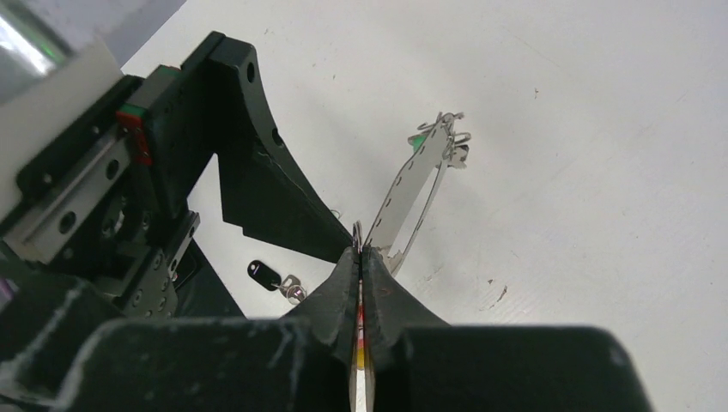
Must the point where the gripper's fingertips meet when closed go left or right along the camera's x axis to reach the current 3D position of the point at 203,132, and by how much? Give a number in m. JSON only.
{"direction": "left", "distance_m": 0.062}

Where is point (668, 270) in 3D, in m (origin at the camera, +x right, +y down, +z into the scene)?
(0.271, 0.055, 0.327)

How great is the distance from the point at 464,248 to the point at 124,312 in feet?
1.03

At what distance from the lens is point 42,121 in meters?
0.09

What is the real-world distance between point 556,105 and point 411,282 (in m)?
0.24

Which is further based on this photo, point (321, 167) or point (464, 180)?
point (321, 167)

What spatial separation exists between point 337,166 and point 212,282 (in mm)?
210

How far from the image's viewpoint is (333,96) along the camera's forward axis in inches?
17.97

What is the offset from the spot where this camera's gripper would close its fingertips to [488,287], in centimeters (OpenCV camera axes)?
(12.4, 5.9, 21.7)

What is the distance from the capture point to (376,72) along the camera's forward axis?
44.7 centimetres

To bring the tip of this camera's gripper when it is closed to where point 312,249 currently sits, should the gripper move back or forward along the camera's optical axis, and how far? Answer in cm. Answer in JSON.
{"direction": "forward", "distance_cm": 4.5}

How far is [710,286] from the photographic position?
12.47 inches

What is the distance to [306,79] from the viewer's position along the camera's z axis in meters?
0.47

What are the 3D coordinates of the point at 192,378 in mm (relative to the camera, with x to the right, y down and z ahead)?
(-14, 14, 30)

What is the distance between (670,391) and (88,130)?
1.417 ft

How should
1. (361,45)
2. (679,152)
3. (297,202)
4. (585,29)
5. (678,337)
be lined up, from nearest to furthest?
(297,202)
(678,337)
(679,152)
(585,29)
(361,45)

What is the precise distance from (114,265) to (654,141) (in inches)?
17.10

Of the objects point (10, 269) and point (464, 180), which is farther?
point (464, 180)

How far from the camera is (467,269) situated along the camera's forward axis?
37.5cm

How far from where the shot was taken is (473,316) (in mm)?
364

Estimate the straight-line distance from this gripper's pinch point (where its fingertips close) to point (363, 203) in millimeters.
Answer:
270

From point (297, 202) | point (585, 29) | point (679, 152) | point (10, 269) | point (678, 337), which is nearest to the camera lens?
point (10, 269)

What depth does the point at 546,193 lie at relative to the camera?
1.207ft

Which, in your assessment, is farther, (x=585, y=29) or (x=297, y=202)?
(x=585, y=29)

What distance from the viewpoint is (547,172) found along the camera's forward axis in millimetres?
372

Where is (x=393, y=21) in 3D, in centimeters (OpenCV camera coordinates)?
(3.5, -23.0, 45.3)

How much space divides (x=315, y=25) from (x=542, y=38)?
0.28 meters
